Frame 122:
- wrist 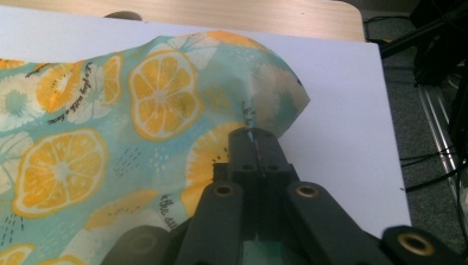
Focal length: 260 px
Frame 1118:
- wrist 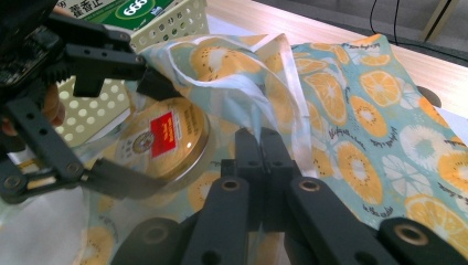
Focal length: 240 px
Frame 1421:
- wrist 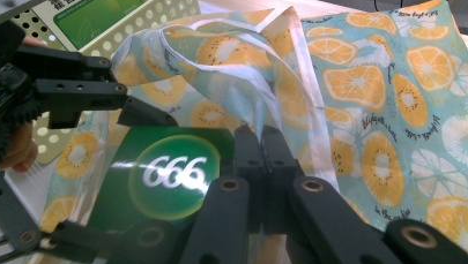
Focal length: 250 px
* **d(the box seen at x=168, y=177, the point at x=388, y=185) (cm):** 16.0
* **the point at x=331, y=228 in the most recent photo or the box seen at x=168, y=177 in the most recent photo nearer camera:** point at x=331, y=228 in the most recent photo
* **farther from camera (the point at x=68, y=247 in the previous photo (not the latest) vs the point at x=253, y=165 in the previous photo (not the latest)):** point at x=68, y=247 in the previous photo (not the latest)
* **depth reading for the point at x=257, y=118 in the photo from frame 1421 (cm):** 11.1
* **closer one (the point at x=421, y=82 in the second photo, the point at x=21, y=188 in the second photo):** point at x=21, y=188 in the second photo
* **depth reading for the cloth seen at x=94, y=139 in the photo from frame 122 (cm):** 14.8
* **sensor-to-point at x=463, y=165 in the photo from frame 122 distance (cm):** 90.8
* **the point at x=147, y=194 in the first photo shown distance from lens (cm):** 11.7
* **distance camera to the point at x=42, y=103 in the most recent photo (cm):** 14.0
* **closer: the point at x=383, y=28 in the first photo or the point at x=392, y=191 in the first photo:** point at x=392, y=191 in the first photo
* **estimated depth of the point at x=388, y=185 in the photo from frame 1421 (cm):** 18.7
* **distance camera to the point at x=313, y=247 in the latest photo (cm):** 5.6
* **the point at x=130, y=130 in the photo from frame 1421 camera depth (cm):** 16.9
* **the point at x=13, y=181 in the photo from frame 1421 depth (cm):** 27.1
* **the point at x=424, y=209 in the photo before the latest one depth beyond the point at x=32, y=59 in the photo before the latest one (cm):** 4.9
